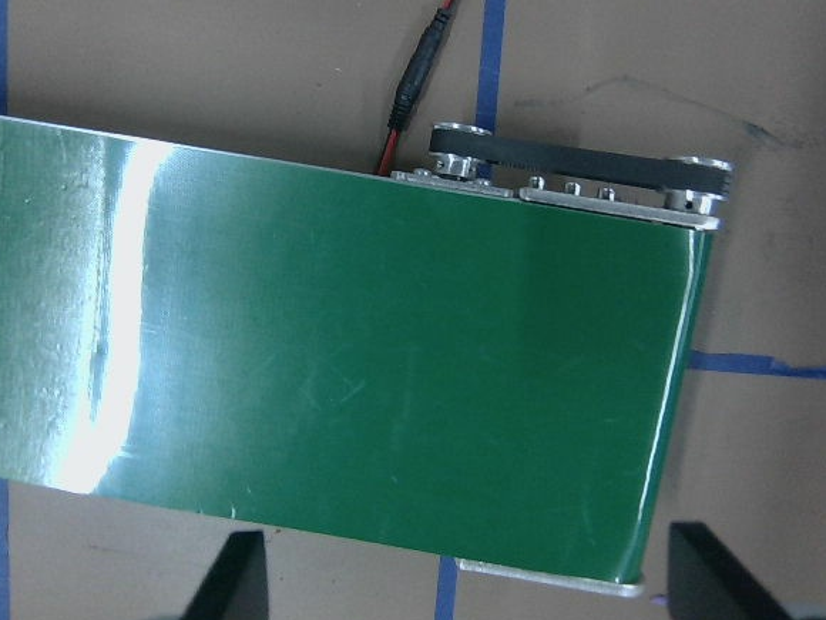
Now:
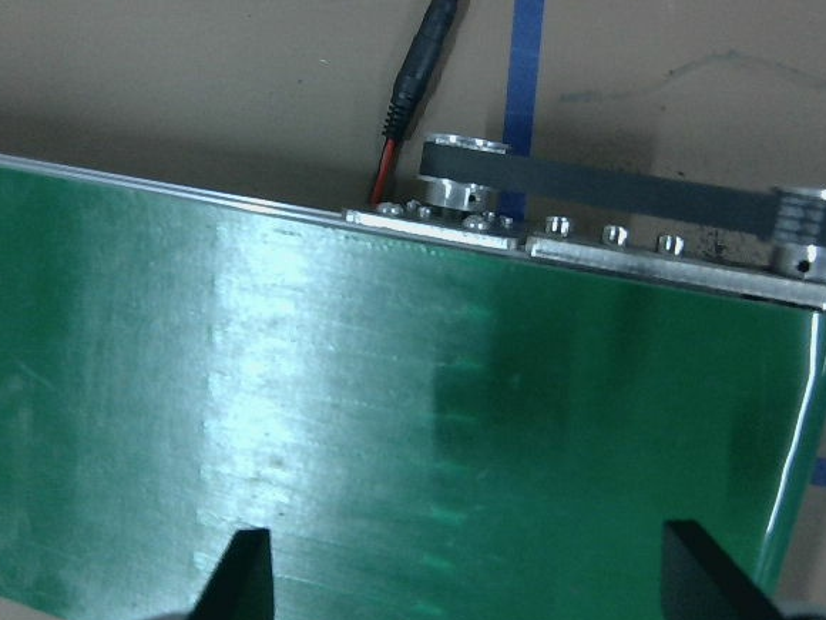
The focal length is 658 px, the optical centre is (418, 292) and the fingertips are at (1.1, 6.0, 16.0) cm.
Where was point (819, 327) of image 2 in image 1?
[694, 240]
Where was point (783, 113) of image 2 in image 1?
[659, 116]
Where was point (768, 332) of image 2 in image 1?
[667, 244]
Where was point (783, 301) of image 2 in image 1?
[675, 224]
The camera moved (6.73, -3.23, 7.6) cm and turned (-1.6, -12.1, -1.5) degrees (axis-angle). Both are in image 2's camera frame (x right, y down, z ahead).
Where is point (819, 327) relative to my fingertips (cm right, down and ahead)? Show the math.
Same point in image 1: (694, 240)
Lens distortion: small
Corrected for the turn = (694, 240) rotated by (1.6, 12.1, 1.5) degrees = (879, 224)
Shift in y = 224 - 327 = -103 px
Pixels from centre = 224 - 292 = -68 px
Depth = (focal length * move down - pixels from centre * move ahead) / shift = (658 * (-3.23) - (-68) * 7.6) / (-103) = (-2125.34 - (-516.8)) / (-103) = -1608.54 / (-103) = 15.6 cm
Right of the camera = (x - centre x) * depth / focal length = (819 - 418) * 15.6 / 658 = 9.5 cm
Down from the camera = (y - centre y) * depth / focal length = (327 - 292) * 15.6 / 658 = 0.8 cm
Offset = (right, down, depth) - fingertips = (9.5, 0.8, 15.6) - (1.1, 6.0, 16.0) = (8.4, -5.2, -0.4) cm
Is that point where the fingertips would close? no
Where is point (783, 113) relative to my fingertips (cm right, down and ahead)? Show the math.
Same point in image 1: (659, 116)
Lens distortion: small
Corrected for the turn = (659, 116) rotated by (1.6, 12.1, 1.5) degrees = (841, 84)
Shift in x = 841 - 783 = 58 px
Pixels from centre = 841 - 418 = 423 px
Depth = (focal length * move right - pixels from centre * move ahead) / shift = (658 * 6.73 - 423 * 7.6) / 58 = (4428.34 - 3214.8) / 58 = 1213.54 / 58 = 20.9 cm
Right of the camera = (x - centre x) * depth / focal length = (783 - 418) * 20.9 / 658 = 11.6 cm
Down from the camera = (y - centre y) * depth / focal length = (113 - 292) * 20.9 / 658 = -5.7 cm
Offset = (right, down, depth) - fingertips = (11.6, -5.7, 20.9) - (1.1, 6.0, 16.0) = (10.5, -11.7, 4.9) cm
Is that point where the fingertips would close? no
